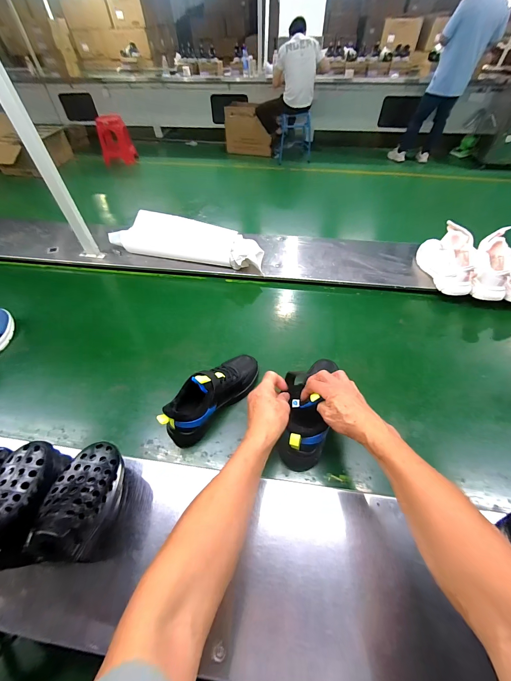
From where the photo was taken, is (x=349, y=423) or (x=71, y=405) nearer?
(x=349, y=423)

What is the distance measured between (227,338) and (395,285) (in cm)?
54.0

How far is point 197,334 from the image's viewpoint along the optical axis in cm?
71.2

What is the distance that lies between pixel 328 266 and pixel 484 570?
762 millimetres

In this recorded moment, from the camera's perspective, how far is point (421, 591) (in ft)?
1.203

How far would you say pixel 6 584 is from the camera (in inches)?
15.36

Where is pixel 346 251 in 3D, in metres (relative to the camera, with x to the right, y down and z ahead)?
(0.313, -0.308, 0.921)

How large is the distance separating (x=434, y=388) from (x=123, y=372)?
2.375 ft

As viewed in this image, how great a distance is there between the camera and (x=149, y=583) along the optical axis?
0.803ft

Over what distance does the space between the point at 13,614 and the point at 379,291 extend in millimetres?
1007

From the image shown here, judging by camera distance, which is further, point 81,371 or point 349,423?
point 81,371

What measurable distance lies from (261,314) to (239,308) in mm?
67

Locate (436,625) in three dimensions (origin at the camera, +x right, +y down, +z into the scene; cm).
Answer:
(23.1, 36.4, 34.0)

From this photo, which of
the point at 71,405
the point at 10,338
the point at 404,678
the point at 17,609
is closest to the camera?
the point at 404,678

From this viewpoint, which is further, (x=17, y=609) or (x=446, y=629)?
(x=17, y=609)

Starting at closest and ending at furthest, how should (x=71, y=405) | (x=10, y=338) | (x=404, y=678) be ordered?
(x=404, y=678) → (x=71, y=405) → (x=10, y=338)

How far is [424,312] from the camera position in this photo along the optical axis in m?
0.756

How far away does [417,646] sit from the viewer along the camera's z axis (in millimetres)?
339

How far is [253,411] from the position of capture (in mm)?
447

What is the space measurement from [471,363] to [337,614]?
0.601 meters

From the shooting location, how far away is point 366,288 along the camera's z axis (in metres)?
0.830

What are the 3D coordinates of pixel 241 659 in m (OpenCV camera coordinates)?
(-0.020, 0.450, 0.376)

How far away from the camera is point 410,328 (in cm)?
71.8
